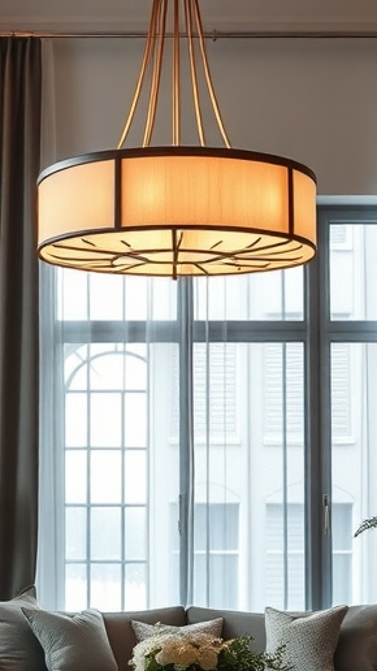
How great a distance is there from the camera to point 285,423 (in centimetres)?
578

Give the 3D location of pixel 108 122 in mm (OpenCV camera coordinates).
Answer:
(-374, -991, 5863)

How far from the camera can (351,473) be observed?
5.78 meters

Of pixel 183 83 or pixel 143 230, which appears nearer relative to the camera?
pixel 143 230

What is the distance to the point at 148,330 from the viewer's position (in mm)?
5748

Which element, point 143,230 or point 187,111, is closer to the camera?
point 143,230

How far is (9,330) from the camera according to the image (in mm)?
5598

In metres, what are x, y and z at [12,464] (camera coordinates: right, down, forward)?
(-0.79, 0.58, 5.51)

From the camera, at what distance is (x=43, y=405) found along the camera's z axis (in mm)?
5681

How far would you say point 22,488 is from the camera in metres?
5.49

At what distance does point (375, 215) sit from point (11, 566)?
2374 millimetres

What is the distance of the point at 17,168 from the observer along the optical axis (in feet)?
18.8

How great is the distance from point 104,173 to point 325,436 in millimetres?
3115

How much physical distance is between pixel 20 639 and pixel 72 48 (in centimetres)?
273

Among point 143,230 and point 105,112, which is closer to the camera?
point 143,230

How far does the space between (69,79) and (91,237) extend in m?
2.92

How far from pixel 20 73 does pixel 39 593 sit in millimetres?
2381

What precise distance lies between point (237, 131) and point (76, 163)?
296cm

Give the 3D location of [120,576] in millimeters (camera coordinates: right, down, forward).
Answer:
(-313, 1105, 5631)

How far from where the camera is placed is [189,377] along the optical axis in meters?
5.73

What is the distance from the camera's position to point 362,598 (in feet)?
18.6
